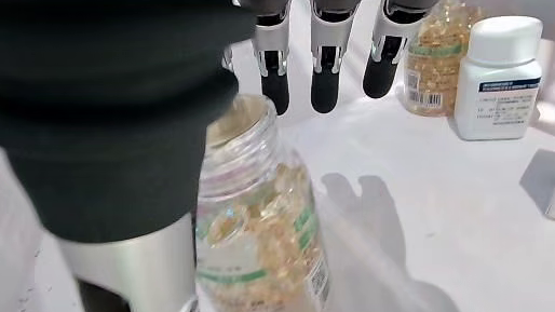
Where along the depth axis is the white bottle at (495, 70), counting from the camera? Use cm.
The estimated depth of the white bottle at (495, 70) from the camera is 19.8 cm.

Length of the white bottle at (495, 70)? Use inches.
The longest measurement of the white bottle at (495, 70) is around 2.9 in.

